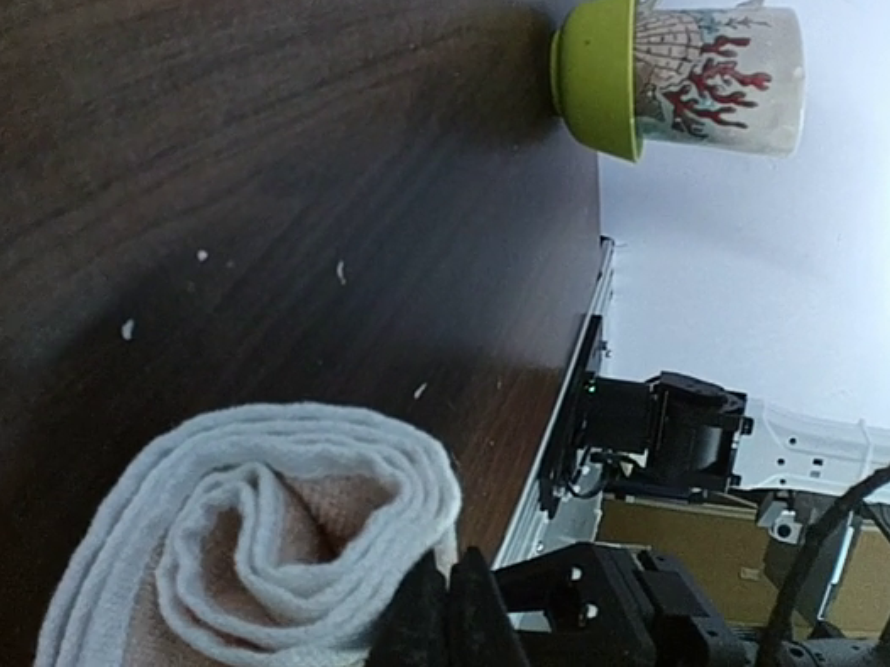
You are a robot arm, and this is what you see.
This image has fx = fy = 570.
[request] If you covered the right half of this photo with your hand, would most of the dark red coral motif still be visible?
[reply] no
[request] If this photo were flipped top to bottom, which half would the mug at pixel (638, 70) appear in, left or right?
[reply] right
